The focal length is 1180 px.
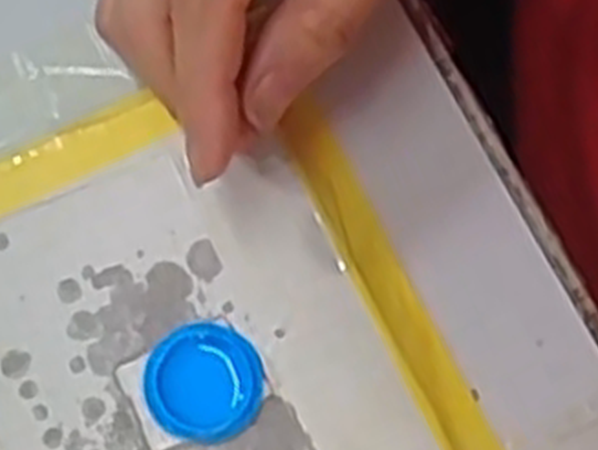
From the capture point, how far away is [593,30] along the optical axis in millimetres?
436

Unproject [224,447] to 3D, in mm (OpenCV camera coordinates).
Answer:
(-19, 56, 296)

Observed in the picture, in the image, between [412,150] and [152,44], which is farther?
[412,150]

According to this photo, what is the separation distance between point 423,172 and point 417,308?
38 millimetres

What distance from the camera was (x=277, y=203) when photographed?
31.1cm

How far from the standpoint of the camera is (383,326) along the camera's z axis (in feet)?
1.004

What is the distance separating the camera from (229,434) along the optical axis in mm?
297

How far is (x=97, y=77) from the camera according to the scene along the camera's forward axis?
0.321 metres

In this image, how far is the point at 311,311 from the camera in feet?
1.005

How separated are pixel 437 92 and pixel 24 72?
4.49 inches

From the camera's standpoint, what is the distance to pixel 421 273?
312mm

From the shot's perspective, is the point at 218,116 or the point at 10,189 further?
the point at 10,189

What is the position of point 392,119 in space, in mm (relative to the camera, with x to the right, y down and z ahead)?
(25, -29, 324)

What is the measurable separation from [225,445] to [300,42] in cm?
10.2

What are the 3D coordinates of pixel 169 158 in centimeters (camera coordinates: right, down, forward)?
(-3.5, -1.8, 31.4)

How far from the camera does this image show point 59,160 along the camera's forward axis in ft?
1.026

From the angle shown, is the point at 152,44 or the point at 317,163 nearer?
the point at 152,44

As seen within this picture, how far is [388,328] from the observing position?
30.6cm

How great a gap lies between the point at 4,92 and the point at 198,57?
0.241 feet

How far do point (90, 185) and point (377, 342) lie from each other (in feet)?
0.284

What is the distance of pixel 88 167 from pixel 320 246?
0.215 feet
